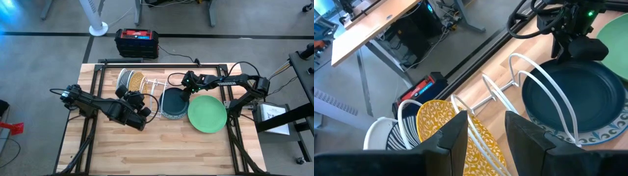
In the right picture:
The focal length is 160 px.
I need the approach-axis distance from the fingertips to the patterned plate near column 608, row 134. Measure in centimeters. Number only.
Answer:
15.2
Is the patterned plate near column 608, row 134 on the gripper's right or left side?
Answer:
right
